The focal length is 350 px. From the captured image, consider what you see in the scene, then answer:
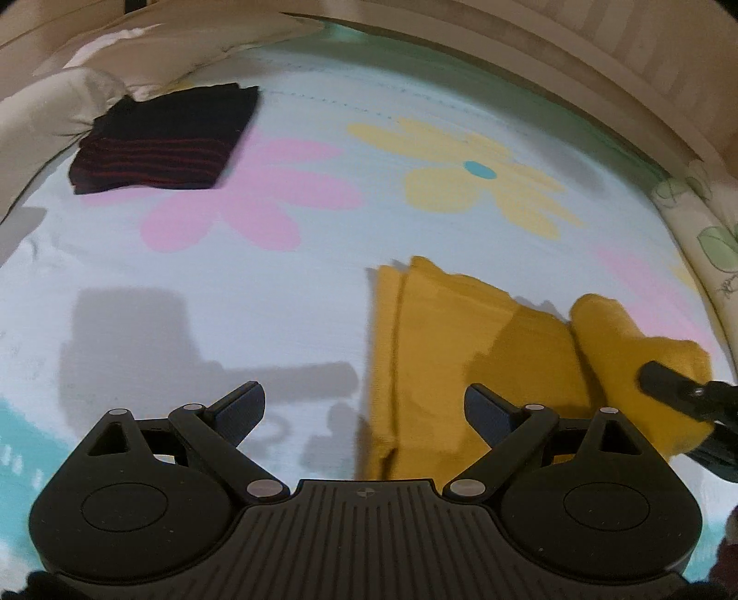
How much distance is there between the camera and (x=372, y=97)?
467 millimetres

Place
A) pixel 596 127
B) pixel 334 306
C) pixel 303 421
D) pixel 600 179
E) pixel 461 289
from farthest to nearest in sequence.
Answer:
pixel 596 127 → pixel 600 179 → pixel 461 289 → pixel 334 306 → pixel 303 421

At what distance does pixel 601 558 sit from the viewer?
3.5cm

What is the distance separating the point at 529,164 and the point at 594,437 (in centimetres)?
50.4

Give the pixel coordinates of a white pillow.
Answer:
(41, 106)

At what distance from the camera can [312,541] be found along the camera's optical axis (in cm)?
4.8

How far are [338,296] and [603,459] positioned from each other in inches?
7.82

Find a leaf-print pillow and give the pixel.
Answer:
[705, 240]

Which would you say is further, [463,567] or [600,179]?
[600,179]

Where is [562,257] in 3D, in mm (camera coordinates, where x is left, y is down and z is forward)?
(-218, -59, 333)

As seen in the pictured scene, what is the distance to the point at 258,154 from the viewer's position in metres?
0.321

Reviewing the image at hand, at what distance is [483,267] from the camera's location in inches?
11.46

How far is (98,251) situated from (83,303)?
0.052 metres

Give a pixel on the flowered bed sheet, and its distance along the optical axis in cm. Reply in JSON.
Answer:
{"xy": [276, 295], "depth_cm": 22.9}

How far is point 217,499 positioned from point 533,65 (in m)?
1.005

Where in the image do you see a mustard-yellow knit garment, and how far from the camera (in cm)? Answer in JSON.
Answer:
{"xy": [461, 350], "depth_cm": 23.4}

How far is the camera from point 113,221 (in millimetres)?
235

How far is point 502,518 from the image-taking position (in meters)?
0.051

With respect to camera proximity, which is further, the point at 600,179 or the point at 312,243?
the point at 600,179

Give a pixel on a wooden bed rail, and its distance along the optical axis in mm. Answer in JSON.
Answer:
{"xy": [553, 55], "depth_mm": 595}

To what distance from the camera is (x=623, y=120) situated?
2.105ft

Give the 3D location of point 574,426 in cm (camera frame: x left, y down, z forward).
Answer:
(-6.2, 3.4, 8.4)
